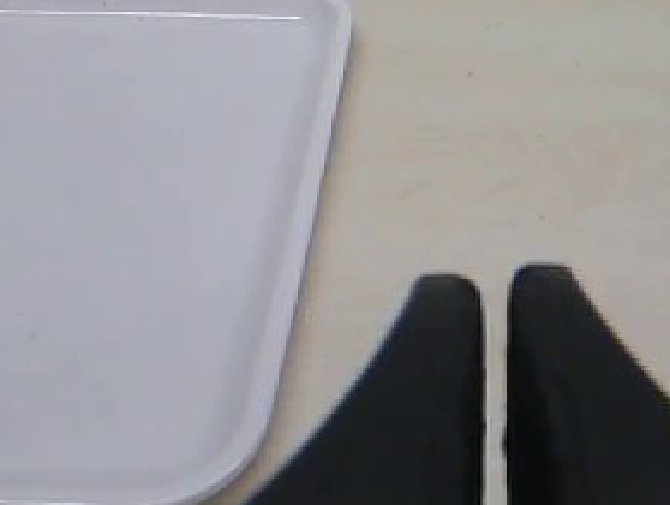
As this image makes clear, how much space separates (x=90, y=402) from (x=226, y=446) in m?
0.049

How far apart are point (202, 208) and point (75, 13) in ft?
0.486

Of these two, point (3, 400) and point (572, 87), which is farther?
point (572, 87)

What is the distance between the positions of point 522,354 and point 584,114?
37.0 cm

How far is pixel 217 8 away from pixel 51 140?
102 millimetres

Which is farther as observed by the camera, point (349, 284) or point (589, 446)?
point (349, 284)

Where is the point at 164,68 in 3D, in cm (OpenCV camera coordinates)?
(-7.0, -7.6, 49.1)

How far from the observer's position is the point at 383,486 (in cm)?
7.8

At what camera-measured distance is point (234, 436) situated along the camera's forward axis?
34.7cm

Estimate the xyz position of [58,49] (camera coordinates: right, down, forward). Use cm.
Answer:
(-11.6, -8.6, 50.6)

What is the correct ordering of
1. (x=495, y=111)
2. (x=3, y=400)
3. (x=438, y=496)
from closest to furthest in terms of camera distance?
(x=438, y=496) → (x=3, y=400) → (x=495, y=111)

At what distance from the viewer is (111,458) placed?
1.164ft

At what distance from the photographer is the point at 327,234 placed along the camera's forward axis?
415 millimetres

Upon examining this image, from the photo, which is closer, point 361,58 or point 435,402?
point 435,402

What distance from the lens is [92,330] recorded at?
1.277ft

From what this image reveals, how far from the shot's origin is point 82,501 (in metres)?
0.340

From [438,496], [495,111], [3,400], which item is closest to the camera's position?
[438,496]

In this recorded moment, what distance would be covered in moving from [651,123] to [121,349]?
21.3cm

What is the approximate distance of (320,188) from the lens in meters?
0.423

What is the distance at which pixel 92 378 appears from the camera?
37.6 cm

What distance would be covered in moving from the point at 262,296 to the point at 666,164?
0.157m

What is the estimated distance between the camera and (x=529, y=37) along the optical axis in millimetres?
495

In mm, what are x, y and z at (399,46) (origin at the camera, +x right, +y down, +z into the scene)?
(27, -87, 496)
